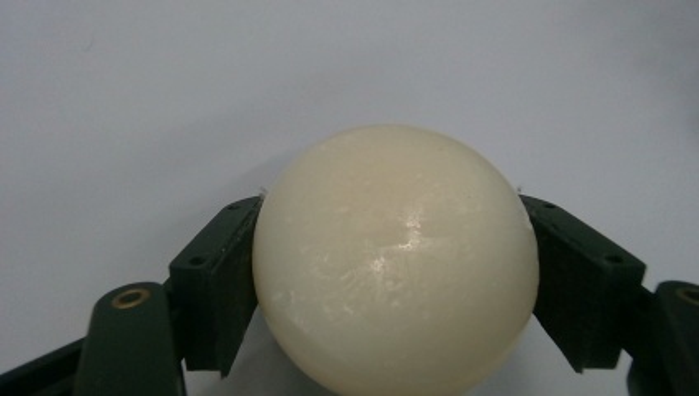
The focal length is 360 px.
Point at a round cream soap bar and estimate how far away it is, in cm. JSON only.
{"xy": [396, 263], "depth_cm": 6.8}
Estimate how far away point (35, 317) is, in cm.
9.9
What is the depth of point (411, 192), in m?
0.075
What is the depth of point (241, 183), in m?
0.124
